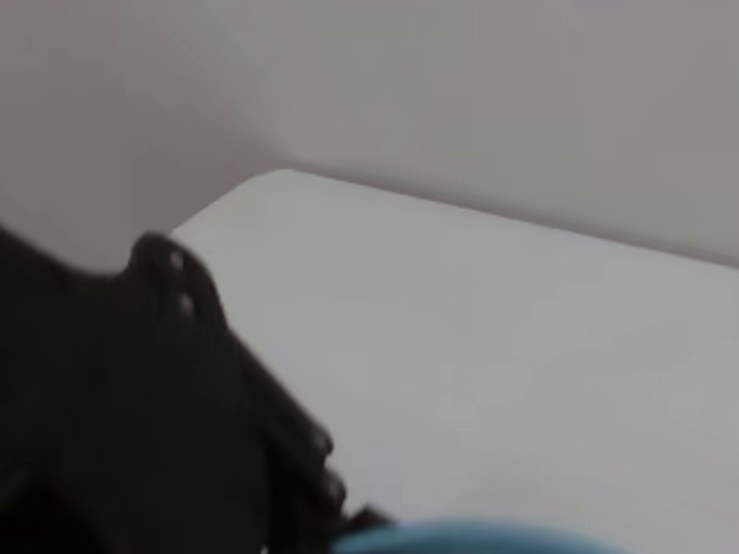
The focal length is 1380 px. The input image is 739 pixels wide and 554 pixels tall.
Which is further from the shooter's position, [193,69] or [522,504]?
[193,69]

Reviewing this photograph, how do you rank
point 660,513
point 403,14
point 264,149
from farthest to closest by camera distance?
1. point 264,149
2. point 403,14
3. point 660,513

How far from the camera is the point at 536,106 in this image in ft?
1.982

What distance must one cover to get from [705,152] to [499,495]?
0.512 ft

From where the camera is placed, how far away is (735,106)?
514 mm

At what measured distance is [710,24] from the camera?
49.5 cm

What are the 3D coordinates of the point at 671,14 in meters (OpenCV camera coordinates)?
(0.109, -0.095, 0.507)

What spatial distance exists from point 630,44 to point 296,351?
8.52 inches

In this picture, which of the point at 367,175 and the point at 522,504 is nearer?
the point at 522,504

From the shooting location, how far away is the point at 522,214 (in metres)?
0.674

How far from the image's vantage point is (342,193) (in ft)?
2.563

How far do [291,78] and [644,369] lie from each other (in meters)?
0.290

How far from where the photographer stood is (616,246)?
0.623 meters

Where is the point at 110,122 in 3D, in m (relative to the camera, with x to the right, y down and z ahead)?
(-0.173, -0.104, 0.922)

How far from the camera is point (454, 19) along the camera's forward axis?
1.982ft

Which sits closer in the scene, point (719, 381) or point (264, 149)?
point (719, 381)

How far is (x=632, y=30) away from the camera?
52.7 cm

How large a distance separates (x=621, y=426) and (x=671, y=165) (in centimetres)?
11.4

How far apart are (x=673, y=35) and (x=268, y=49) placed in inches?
11.14

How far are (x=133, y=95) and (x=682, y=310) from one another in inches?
17.44

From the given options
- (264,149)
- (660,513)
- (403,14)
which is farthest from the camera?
(264,149)

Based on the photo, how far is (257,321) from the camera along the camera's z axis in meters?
0.689

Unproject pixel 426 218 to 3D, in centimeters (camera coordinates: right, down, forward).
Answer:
(3.0, -3.0, 71.7)
